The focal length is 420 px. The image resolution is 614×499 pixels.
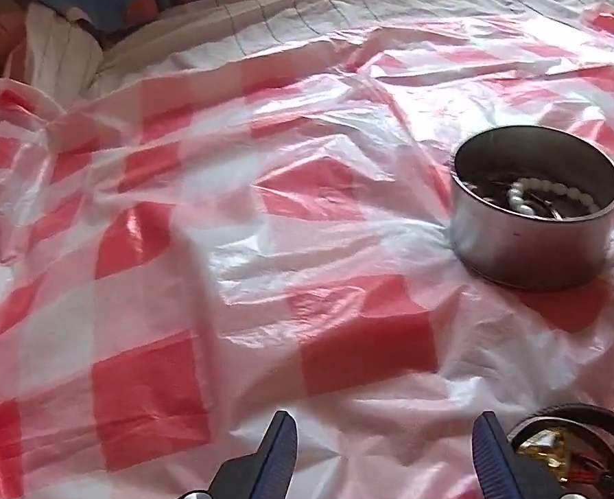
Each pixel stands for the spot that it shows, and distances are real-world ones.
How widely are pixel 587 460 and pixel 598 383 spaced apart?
1.75 inches

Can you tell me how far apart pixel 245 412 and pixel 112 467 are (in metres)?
0.072

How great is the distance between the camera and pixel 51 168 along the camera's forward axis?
409 mm

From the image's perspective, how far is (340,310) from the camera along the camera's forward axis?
17.4 cm

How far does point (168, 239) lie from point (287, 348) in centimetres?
10.8

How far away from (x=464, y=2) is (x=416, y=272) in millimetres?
655

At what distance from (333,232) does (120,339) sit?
0.123m

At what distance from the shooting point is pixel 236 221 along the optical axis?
0.749ft

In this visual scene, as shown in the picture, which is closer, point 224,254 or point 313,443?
point 313,443

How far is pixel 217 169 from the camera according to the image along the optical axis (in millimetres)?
295

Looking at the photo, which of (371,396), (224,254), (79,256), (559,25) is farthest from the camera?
(559,25)

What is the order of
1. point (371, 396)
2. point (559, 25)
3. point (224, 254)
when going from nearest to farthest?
1. point (371, 396)
2. point (224, 254)
3. point (559, 25)

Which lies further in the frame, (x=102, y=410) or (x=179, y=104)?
(x=179, y=104)

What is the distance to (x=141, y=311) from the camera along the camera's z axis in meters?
0.205

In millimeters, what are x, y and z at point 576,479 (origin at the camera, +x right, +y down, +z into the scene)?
(92, 78, 109)

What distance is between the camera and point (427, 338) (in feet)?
0.556

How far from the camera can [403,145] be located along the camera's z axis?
0.290 m

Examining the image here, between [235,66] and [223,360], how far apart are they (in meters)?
0.370

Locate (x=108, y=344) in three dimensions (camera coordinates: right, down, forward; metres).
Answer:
(-0.103, 0.043, 0.195)

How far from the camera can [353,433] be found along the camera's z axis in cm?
14.7

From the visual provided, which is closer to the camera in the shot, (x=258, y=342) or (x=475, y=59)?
(x=258, y=342)

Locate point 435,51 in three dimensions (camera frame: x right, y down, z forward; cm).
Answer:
(13.9, -23.8, 44.5)

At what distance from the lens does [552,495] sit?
0.207ft
